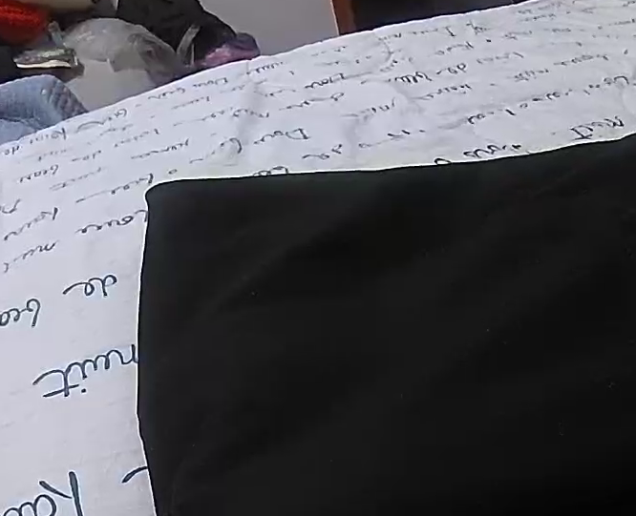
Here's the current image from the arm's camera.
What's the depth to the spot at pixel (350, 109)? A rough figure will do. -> approx. 45 cm
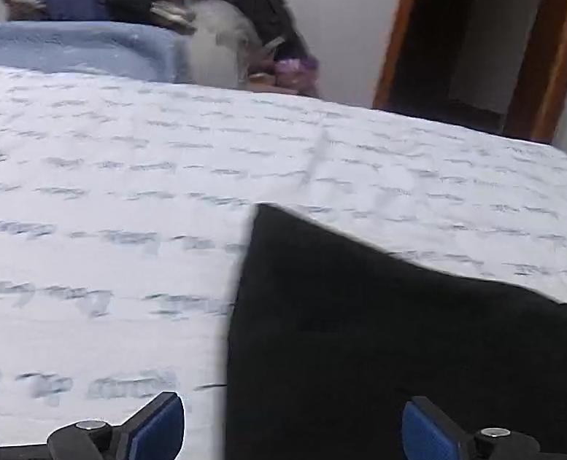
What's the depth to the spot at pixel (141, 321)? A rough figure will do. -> approx. 26 cm
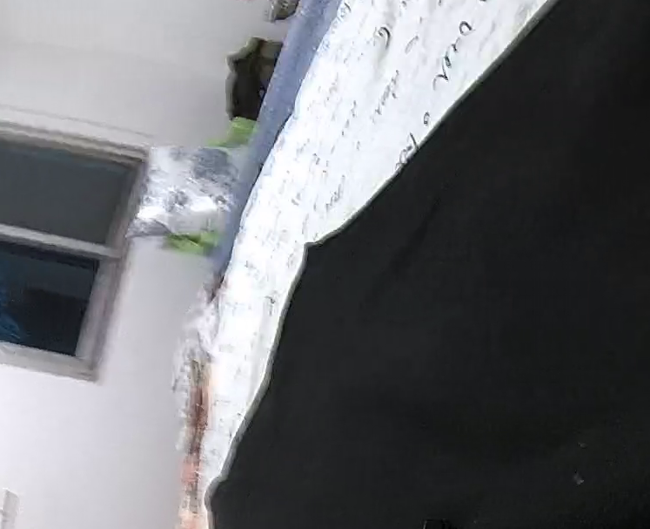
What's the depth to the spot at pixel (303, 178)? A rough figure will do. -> approx. 52 cm
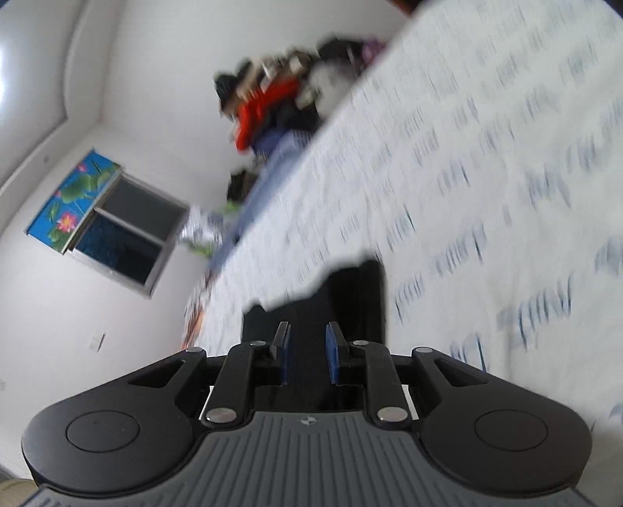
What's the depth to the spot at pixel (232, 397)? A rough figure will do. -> approx. 6 cm
